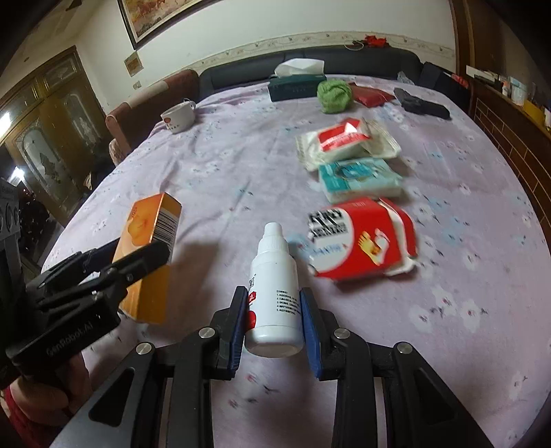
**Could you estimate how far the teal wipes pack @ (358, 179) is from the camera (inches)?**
6.9in

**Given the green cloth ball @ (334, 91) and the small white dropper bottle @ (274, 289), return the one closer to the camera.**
The small white dropper bottle

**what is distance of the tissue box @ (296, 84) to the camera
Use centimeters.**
40.0cm

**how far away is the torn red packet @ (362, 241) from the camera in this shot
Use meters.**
0.136m

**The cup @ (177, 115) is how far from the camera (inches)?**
16.8in

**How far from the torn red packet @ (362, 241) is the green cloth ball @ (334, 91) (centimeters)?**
32.8cm

